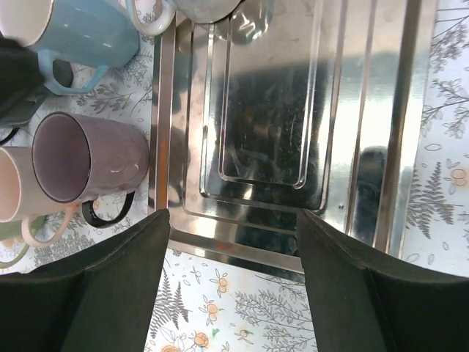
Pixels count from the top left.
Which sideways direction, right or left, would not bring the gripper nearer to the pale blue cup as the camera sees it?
Right.
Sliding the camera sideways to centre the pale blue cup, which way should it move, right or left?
Left.
